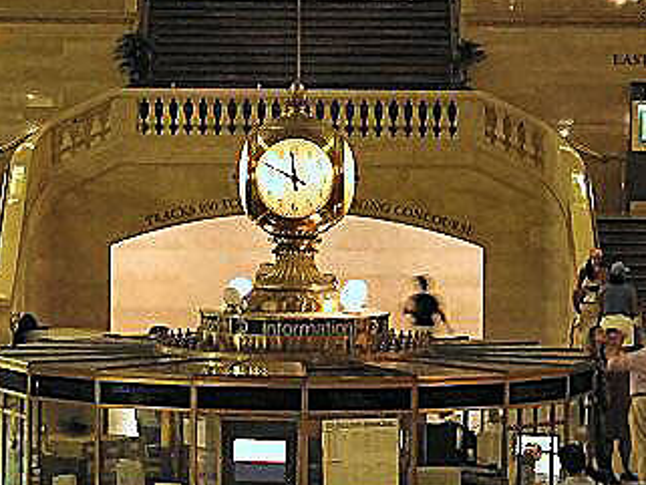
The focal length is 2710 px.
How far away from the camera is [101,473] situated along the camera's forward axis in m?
12.6

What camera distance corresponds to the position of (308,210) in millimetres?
13527

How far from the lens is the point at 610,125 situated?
33.5m

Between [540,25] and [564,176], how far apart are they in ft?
15.6

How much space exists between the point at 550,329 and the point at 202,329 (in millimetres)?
16626

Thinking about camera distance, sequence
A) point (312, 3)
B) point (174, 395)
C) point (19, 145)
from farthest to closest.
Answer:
point (312, 3), point (19, 145), point (174, 395)

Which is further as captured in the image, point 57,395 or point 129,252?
point 129,252

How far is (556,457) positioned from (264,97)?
1749 centimetres

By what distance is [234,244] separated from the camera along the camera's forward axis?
3202 cm

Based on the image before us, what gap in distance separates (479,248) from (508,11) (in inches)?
134

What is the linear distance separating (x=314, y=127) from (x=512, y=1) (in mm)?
20158

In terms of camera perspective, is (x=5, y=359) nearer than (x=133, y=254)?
Yes

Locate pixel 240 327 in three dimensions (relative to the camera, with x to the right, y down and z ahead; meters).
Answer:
(-0.41, 0.42, 13.40)

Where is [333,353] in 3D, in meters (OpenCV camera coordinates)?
(0.05, 0.54, 13.20)

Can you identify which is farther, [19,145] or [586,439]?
[19,145]

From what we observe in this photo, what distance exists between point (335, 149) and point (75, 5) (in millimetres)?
20031

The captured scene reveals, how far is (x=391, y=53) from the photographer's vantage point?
34.5 metres

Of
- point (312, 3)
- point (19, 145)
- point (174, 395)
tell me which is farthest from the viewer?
point (312, 3)

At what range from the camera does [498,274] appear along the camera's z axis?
3044 centimetres

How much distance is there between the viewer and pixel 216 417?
12305 millimetres

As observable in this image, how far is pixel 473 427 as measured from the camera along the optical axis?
12.6 meters

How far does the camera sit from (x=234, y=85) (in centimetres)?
3358

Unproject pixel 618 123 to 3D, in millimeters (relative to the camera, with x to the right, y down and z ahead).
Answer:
(3643, -1462, 33517)
